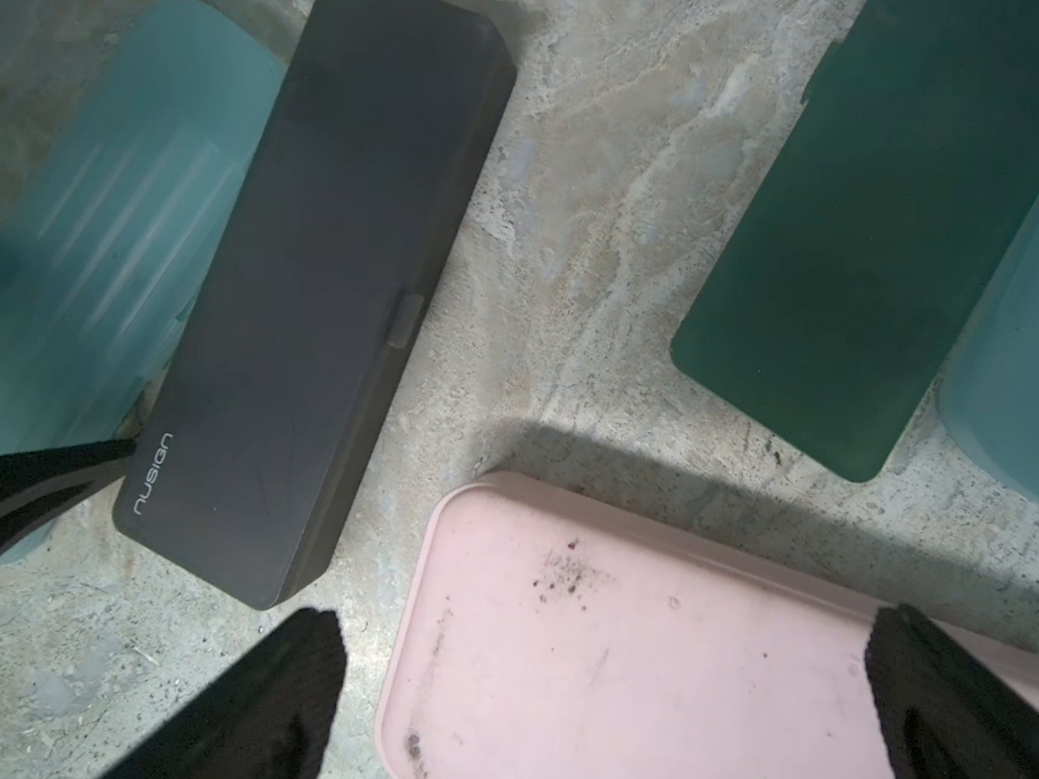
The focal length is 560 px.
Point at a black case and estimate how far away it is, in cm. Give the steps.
Location: (258, 439)
Opposite edges: (216, 253), (416, 330)
Size in pixels = √((416 - 216)² + (330 - 253)²) = 214 px
Real size ≈ 7.7 cm
Distance from the camera = focal length × real size / size in pixels = 560 × 7.7 / 214 = 20.1 cm
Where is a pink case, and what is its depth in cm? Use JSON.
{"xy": [627, 673], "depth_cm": 15.7}
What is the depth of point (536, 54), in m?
0.208
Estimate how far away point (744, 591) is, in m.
0.156
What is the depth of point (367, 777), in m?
0.195
